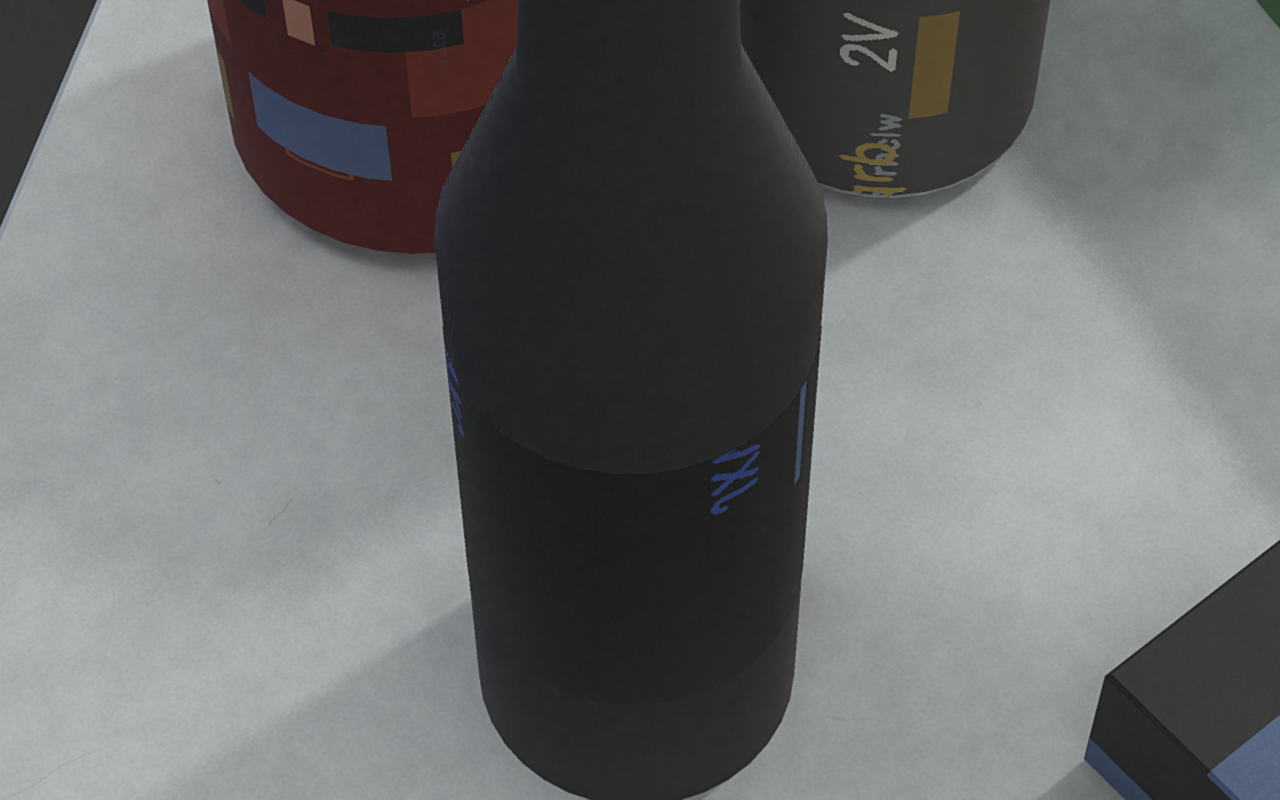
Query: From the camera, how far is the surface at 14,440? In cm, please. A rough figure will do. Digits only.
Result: 61
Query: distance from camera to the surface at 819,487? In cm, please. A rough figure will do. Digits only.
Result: 60
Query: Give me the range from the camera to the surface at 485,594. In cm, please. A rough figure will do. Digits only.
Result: 53
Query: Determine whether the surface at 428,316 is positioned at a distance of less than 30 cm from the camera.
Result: Nope.
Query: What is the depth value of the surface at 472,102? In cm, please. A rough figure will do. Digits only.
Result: 59
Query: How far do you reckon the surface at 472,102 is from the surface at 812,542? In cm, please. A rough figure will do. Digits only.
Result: 11
